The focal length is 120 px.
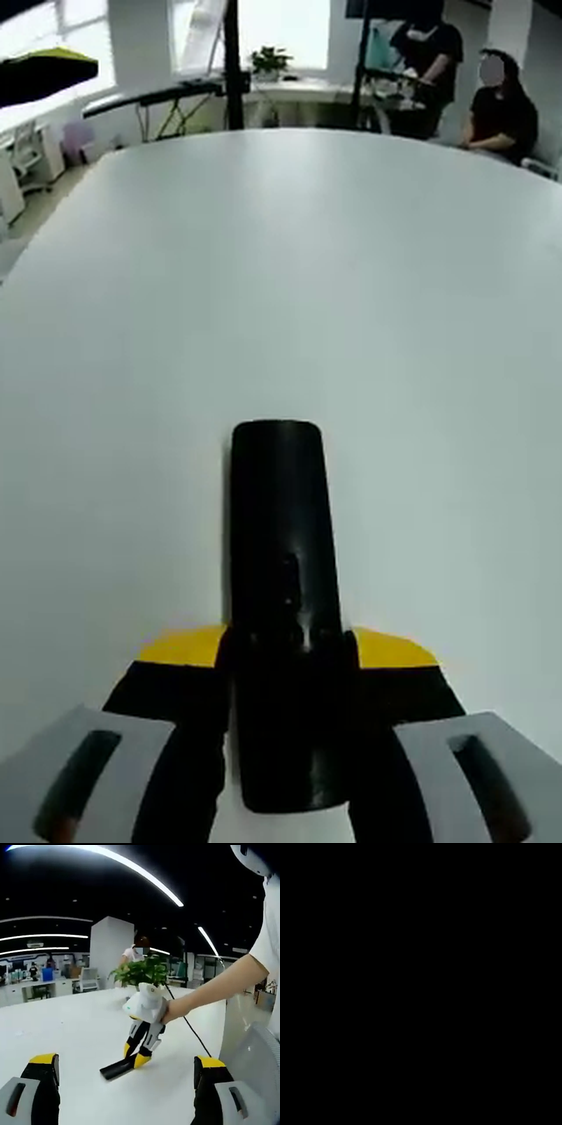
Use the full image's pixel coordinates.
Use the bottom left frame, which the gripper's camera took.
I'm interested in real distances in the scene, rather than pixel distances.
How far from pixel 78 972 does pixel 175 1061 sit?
2594 millimetres

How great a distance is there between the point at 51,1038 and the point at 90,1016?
257mm

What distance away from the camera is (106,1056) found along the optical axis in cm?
30.5

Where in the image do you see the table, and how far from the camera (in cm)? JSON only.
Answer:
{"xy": [52, 1025], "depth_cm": 42.4}

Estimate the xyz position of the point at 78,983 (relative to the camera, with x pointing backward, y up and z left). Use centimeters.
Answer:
(-234.0, 4.6, 125.6)

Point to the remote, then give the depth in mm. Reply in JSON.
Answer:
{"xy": [118, 1068], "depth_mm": 244}

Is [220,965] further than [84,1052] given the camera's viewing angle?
Yes

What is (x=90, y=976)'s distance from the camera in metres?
2.41

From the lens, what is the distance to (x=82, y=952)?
434.8 centimetres

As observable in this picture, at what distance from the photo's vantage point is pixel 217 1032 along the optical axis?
1.467ft

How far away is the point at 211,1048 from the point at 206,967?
493.0 centimetres

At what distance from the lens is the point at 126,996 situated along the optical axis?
101.1 centimetres

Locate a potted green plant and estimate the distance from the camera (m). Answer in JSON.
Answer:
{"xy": [142, 970], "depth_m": 0.718}

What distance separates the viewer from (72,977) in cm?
242.0

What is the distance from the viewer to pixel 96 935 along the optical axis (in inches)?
108.17

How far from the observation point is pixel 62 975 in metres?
2.44

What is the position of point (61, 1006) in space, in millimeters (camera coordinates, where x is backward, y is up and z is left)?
(-684, -133, 513)

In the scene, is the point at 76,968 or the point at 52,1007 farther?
the point at 76,968

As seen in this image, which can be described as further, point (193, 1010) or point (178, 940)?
point (178, 940)

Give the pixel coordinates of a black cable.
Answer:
[192, 1030]

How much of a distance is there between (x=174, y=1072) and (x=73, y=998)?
35.32 inches
